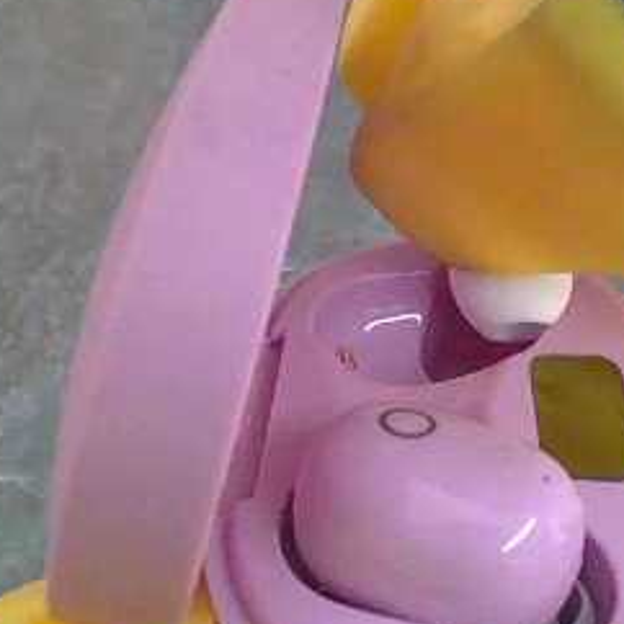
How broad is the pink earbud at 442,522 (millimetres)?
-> 14 millimetres
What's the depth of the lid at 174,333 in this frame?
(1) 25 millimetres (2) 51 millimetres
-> 2
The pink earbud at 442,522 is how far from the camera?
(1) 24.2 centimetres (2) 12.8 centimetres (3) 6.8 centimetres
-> 3
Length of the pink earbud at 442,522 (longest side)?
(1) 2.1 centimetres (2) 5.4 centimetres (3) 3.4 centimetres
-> 1
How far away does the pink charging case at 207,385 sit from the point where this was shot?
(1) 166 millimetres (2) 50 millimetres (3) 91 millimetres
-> 2
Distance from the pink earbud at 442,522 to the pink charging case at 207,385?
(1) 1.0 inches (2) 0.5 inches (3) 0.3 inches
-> 1
